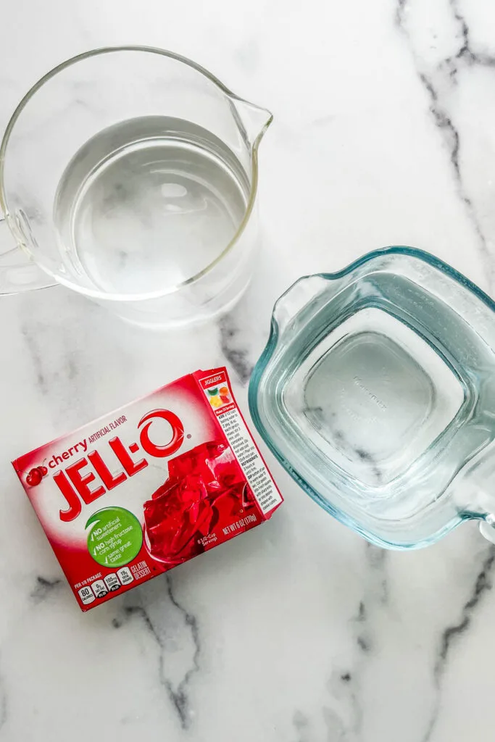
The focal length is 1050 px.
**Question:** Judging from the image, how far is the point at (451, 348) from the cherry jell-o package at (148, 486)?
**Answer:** 18.3 centimetres

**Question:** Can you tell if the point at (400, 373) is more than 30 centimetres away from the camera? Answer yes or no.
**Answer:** yes

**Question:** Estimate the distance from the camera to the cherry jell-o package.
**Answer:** 53.7 centimetres

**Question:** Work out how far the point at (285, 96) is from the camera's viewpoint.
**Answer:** 57.2 centimetres

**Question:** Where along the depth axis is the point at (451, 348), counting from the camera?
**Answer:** 57.7 centimetres

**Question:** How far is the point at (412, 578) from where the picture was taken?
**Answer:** 56.9 centimetres

